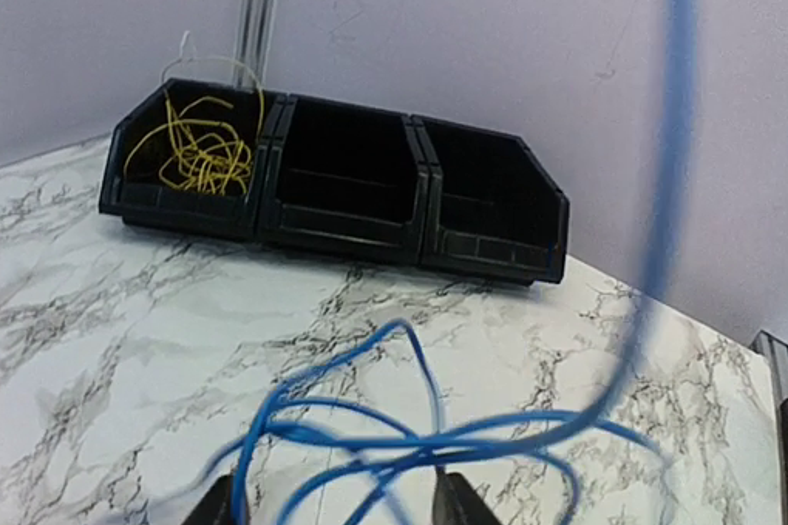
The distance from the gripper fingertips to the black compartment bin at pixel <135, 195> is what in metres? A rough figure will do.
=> roughly 0.32 meters
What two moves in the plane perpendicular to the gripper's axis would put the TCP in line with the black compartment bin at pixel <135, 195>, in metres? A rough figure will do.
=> 0.15 meters left / 0.04 meters down
